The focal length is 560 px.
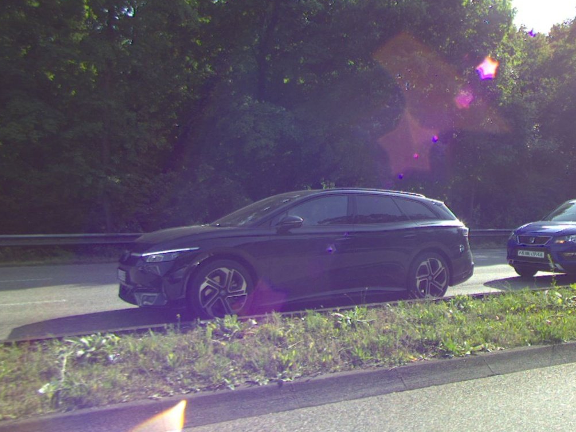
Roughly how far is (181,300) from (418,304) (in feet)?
8.68

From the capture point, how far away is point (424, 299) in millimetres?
6681

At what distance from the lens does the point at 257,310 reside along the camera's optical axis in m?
6.97

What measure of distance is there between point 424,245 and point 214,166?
1811 cm

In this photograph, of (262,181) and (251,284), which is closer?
(251,284)

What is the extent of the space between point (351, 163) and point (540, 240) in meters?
13.0

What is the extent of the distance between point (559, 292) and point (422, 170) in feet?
107

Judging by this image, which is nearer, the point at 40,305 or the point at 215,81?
the point at 40,305

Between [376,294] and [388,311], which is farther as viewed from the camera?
[376,294]

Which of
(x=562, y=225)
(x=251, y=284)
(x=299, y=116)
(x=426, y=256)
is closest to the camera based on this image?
(x=251, y=284)

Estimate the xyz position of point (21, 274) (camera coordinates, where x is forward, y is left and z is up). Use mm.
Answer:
(12306, 5332, -1127)

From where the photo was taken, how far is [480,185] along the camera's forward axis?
1045 inches

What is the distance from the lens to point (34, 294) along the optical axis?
8.76m

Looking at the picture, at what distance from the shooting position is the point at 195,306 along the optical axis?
6307 millimetres

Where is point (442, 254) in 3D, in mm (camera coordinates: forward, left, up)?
(7851, -2216, -522)

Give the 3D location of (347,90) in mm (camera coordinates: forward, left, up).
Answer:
(22808, -2447, 4905)

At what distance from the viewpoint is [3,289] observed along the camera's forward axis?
382 inches

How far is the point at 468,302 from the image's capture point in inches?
262

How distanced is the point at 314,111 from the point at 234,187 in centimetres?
454

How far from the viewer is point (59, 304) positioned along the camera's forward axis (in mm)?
7743

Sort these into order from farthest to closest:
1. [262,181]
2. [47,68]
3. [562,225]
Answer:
[262,181] > [47,68] > [562,225]

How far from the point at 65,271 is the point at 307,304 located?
286 inches

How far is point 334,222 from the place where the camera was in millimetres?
7566
